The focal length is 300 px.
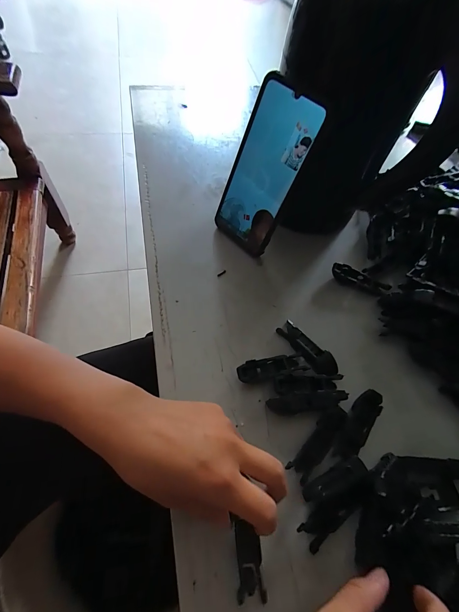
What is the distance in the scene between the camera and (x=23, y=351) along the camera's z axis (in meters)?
0.24

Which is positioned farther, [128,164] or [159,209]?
[128,164]

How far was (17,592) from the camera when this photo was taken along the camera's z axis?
35.5cm

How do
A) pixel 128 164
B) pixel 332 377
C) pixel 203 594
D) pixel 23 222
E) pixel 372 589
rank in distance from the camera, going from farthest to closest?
pixel 128 164 → pixel 23 222 → pixel 332 377 → pixel 203 594 → pixel 372 589

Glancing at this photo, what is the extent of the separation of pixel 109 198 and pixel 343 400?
1241 mm

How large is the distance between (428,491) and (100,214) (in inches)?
49.69

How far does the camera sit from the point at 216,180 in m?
0.43

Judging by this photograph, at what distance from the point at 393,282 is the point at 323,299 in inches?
3.49

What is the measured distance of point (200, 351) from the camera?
30.2cm

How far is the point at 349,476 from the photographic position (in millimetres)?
237

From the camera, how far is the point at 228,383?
0.947ft

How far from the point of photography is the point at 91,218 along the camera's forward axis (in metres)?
1.17

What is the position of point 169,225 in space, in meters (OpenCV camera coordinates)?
(-0.078, -0.106, 0.391)

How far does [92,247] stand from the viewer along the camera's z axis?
43.09 inches

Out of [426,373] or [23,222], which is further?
[23,222]

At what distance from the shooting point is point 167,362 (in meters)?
0.29

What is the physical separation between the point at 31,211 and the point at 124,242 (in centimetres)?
38.7

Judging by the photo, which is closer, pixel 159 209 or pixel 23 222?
pixel 159 209

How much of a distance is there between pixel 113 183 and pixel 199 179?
97.8 centimetres

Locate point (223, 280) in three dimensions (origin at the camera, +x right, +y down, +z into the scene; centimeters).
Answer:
(-0.7, -3.0, 34.8)

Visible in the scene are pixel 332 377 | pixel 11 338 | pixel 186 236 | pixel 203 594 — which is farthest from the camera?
pixel 186 236

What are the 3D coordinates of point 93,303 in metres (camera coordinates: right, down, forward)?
(-0.425, -0.009, 0.924)

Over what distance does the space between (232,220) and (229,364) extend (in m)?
0.18
